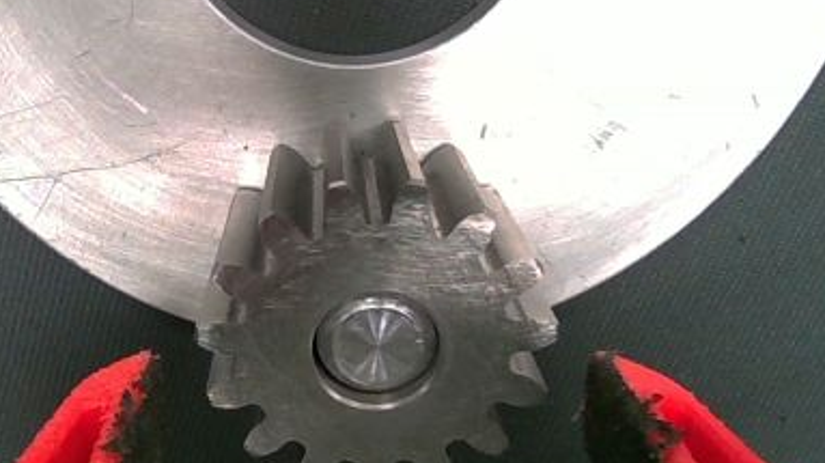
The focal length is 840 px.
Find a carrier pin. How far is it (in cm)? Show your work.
Location: (378, 345)
Opposite edges: (315, 345), (438, 345)
Size in the image = 438 − 315 = 123 px
Physical size ≈ 1.4 cm
Distance from the camera = focal length × physical size ÷ size in the image = 840 × 1.4 ÷ 123 = 9.6 cm
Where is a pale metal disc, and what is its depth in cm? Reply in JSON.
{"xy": [35, 20], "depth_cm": 11.4}
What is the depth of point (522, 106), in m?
0.12
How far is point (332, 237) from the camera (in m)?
0.09
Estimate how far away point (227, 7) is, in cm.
11.6
